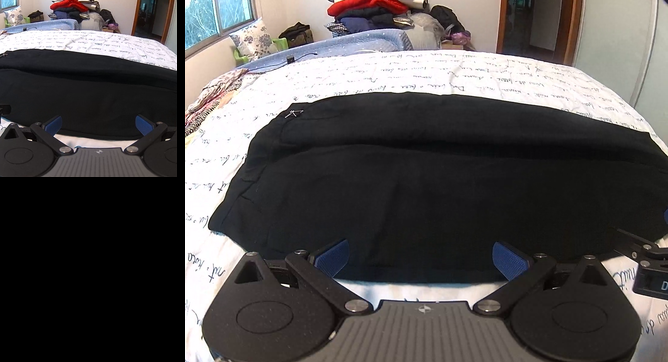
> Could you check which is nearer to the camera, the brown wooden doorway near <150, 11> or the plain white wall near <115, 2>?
the plain white wall
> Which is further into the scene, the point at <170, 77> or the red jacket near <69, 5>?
the red jacket near <69, 5>
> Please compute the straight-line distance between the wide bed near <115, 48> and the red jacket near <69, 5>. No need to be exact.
about 1710 millimeters
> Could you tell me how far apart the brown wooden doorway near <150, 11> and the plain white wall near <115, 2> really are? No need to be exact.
about 2022 millimeters
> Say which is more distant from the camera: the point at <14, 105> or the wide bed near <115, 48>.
the wide bed near <115, 48>
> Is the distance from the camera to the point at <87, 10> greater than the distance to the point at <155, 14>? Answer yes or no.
no
